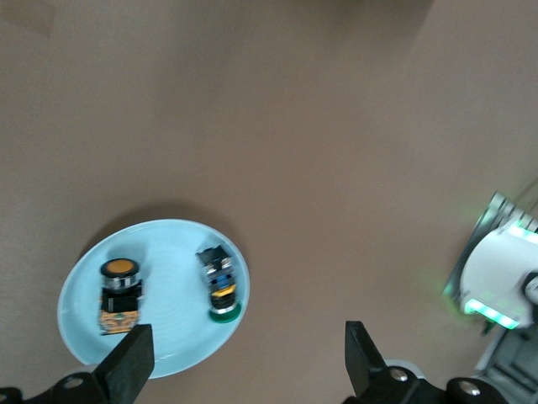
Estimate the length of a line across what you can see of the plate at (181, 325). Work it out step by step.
Real size ≈ 18.1 cm
Edge pixels: (66, 277), (243, 314)
Apparent size = √((243 - 66)² + (314 - 277)²) = 181 px
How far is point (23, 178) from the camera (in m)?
0.268
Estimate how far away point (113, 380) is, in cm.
11.4
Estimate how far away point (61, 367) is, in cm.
32.9
